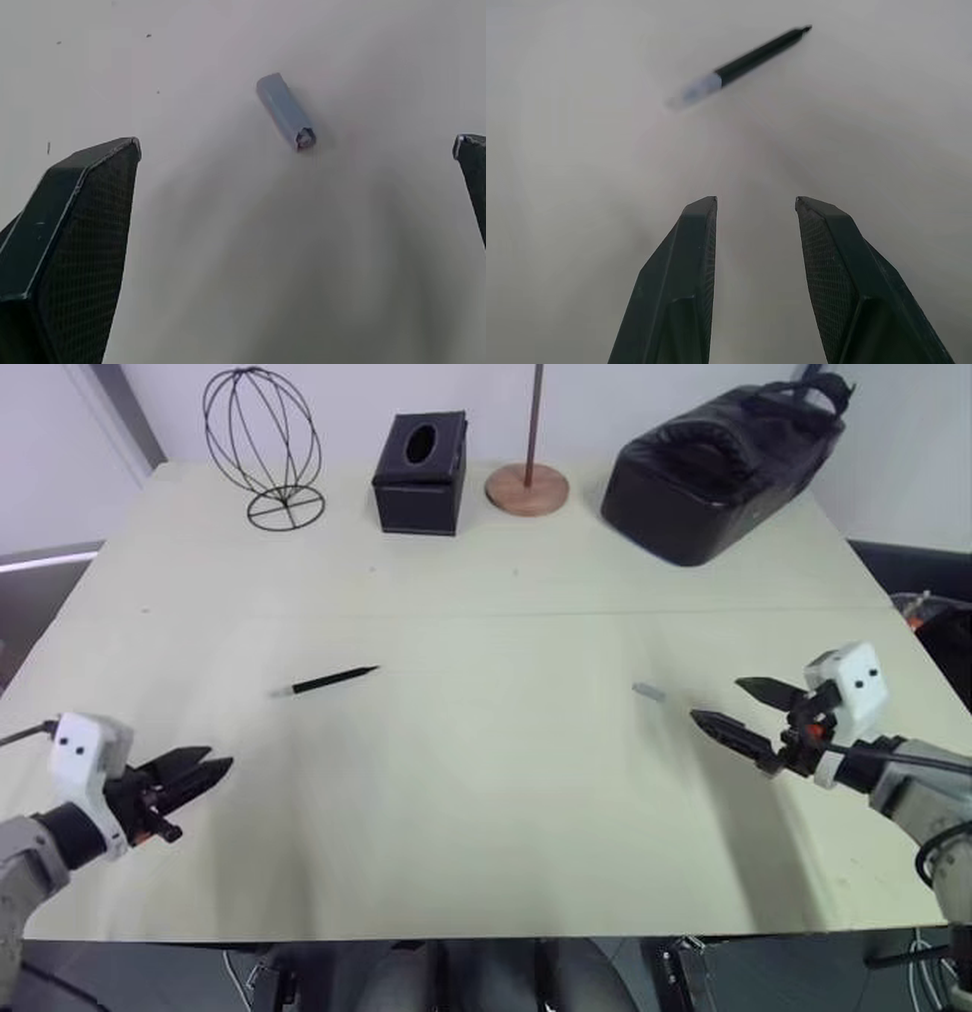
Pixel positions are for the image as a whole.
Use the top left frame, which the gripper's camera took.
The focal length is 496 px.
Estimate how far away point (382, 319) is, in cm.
13.5
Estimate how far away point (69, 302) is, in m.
0.065
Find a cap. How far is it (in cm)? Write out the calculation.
Pixel: (284, 110)
Edge pixels: (273, 121), (299, 104)
Span in pixels = √((299 − 273)² + (121 − 104)²) = 31 px
Real span ≈ 1.1 cm
Distance = focal length × real span / span in pixels = 496 × 1.1 / 31 = 17.6 cm
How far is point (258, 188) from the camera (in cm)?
15.9
